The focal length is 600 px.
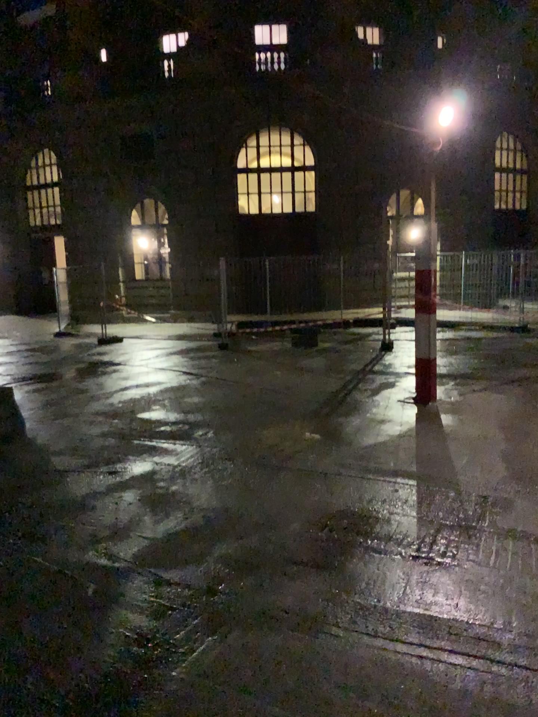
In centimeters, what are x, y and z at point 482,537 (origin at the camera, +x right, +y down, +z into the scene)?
(117, 102, 327)

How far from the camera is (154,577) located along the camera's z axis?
2898 mm

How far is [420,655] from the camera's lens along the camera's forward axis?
2.27 m

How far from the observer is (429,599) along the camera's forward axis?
266cm

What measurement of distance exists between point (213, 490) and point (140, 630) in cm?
167

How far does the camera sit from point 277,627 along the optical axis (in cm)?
248

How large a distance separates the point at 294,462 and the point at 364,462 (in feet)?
1.77

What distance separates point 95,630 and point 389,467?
8.53 feet

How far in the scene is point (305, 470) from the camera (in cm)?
447

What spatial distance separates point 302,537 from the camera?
3332 millimetres

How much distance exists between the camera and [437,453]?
4773mm

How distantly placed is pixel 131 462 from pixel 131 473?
259mm

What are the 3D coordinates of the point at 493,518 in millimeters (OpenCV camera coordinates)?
(1330, 990, 3529)

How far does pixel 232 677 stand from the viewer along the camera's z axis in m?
2.15

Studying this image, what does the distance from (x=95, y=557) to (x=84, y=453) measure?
6.37 ft

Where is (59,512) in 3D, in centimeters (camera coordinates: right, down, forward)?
(-131, 101, 374)

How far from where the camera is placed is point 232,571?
2.96 metres
